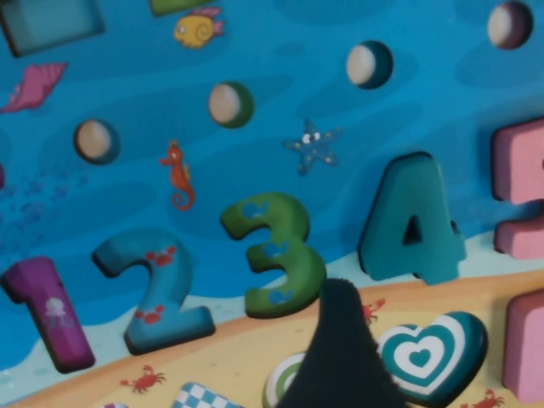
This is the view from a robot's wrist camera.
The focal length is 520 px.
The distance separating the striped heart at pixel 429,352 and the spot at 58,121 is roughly 13.4 cm.
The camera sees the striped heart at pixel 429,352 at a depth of 17.2 cm.
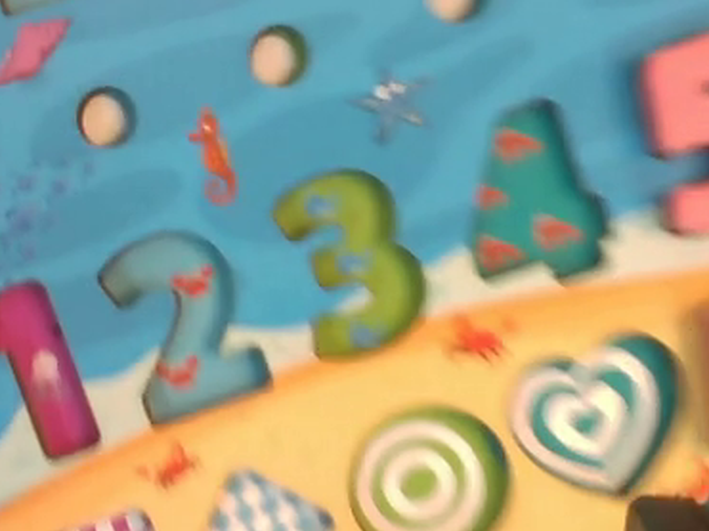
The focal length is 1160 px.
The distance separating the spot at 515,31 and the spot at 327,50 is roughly 3.9 cm.
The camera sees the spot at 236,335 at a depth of 24.8 cm.
